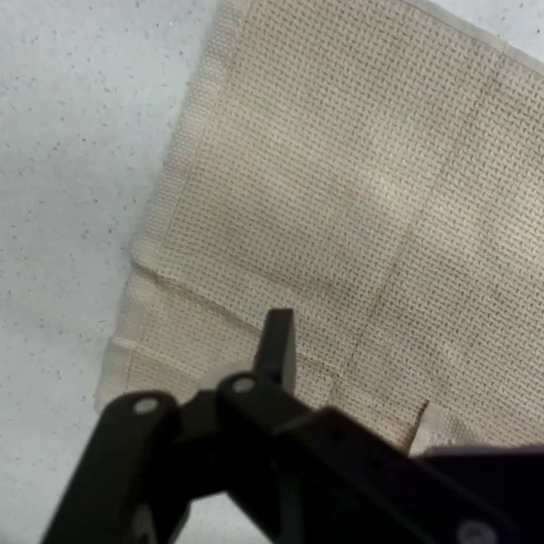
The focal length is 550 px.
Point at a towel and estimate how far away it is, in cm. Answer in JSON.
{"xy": [411, 205], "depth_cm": 33.8}
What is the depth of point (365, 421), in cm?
38.0
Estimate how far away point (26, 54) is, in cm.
34.3
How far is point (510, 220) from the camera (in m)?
0.331
